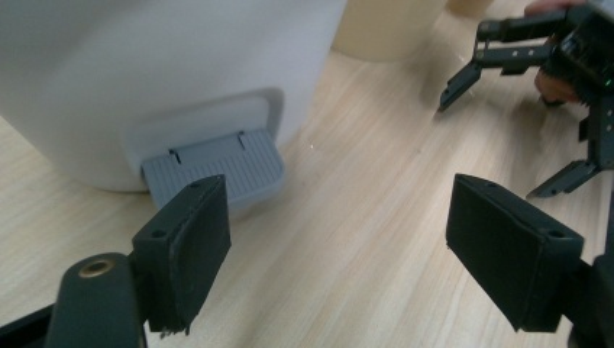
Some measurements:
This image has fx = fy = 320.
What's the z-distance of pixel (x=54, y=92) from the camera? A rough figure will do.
10cm
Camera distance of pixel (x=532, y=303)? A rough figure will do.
7cm
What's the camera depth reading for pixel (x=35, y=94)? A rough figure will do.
10cm
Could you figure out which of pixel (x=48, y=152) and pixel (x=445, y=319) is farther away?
pixel (x=445, y=319)
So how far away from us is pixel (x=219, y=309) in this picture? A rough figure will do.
16cm
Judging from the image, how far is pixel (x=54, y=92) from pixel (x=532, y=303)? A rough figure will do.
15cm
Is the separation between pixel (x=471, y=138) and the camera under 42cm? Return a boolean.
true
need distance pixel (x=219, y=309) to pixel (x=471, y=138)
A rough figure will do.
23cm
